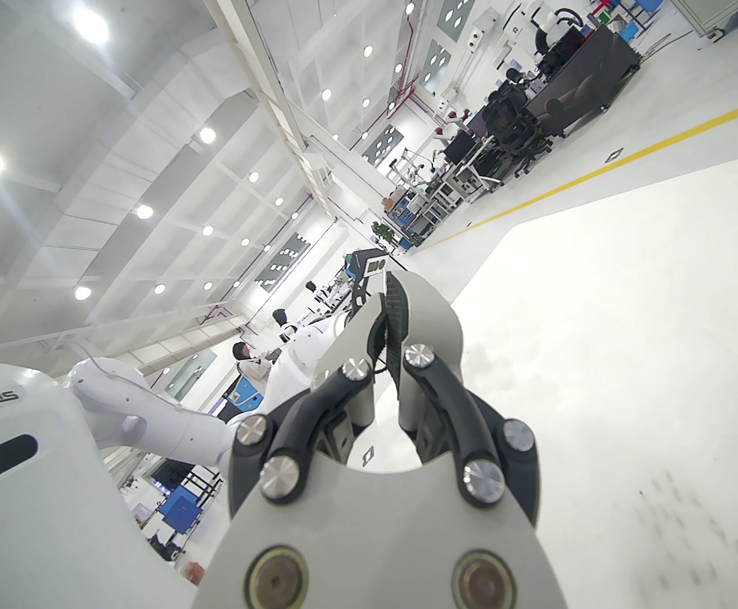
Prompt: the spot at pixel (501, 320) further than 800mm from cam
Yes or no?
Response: no

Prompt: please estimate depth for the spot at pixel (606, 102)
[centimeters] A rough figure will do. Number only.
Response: 281

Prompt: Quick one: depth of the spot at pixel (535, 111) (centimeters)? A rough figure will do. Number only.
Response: 334

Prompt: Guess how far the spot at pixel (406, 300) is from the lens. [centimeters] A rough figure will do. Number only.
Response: 11

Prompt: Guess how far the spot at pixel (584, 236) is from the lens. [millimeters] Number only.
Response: 414

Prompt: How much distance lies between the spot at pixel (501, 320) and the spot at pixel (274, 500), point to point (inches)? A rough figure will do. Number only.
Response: 19

